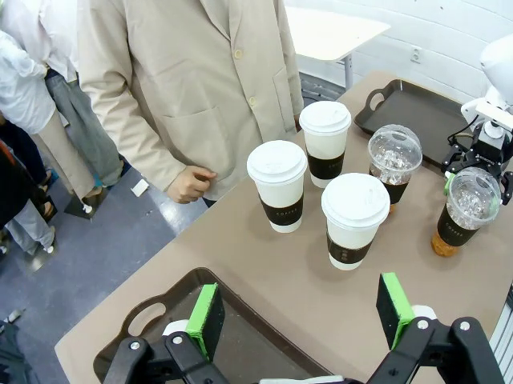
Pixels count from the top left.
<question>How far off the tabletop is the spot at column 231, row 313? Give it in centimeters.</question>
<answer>Its height is 0.0 cm.</answer>
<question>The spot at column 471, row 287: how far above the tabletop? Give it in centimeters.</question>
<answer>It's 0.0 cm up.</answer>
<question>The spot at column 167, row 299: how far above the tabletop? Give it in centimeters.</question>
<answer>It's 2.0 cm up.</answer>
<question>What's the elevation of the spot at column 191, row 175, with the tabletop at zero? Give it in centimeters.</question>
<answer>It's 4.6 cm up.</answer>
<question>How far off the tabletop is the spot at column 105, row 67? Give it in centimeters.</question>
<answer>Its height is 31.1 cm.</answer>
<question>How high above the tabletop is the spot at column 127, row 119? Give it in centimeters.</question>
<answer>It's 19.5 cm up.</answer>
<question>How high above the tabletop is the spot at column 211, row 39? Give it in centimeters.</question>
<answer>Its height is 28.2 cm.</answer>
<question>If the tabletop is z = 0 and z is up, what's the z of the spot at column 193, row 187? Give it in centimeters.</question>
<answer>Its height is 2.8 cm.</answer>
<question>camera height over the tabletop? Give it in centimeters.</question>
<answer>The camera is at 46.4 cm.</answer>
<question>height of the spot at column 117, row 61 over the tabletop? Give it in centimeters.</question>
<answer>It's 30.8 cm up.</answer>
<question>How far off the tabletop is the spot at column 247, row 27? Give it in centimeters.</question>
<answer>It's 27.8 cm up.</answer>
